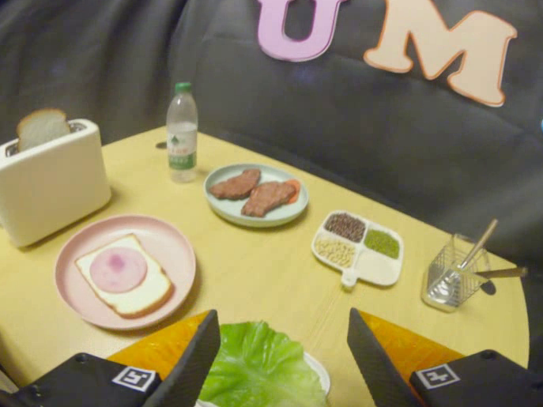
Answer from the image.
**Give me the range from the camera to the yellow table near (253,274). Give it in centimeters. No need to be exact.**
Depth: 34 centimeters.

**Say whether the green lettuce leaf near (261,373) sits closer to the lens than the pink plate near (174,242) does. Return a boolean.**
True

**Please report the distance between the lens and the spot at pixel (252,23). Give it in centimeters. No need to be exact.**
Around 58 centimeters.

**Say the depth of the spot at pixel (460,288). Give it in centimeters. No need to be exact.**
About 29 centimeters from the camera.

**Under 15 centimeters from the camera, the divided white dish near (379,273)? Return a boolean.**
False

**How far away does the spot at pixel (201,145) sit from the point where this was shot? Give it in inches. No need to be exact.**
Estimated at 28 inches.

